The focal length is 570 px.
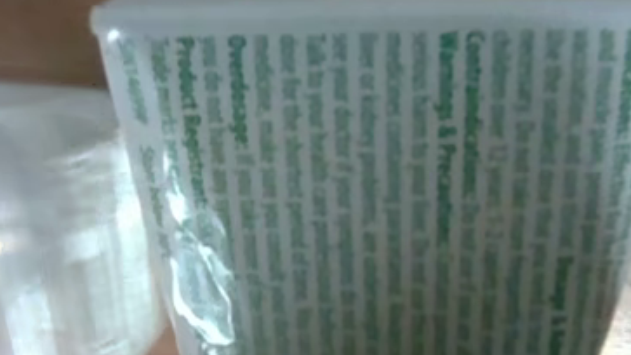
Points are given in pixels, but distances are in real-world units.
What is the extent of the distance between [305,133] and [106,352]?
256 mm

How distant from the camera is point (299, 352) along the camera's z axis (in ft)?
0.21

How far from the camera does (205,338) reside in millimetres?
65

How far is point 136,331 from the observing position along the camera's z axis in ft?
0.88

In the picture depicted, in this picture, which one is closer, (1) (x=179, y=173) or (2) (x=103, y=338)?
(1) (x=179, y=173)

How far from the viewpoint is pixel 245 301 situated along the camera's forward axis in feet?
0.21

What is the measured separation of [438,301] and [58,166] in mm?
226

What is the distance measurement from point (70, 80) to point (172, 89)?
0.20 meters

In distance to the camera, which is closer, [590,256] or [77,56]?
[590,256]

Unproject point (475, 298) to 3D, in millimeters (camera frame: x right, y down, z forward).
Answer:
(17, 13, 59)

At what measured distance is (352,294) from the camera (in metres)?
0.06

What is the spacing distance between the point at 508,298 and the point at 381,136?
0.02 metres

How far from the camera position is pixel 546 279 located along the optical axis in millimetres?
57

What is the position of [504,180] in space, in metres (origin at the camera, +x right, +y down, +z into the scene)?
(0.019, 0.000, 0.054)

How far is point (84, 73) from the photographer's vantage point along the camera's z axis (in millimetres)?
235

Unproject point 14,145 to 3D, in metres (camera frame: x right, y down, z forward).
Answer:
(-0.126, -0.013, 0.250)

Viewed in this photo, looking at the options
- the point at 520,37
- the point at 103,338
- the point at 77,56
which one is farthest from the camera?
the point at 103,338

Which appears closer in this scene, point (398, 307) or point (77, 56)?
point (398, 307)

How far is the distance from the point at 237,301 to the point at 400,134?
0.03 m

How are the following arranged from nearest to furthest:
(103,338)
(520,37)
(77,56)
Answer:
(520,37), (77,56), (103,338)

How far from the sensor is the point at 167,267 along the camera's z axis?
0.208 ft

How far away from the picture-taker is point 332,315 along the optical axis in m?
0.06

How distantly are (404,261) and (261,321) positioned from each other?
18 millimetres
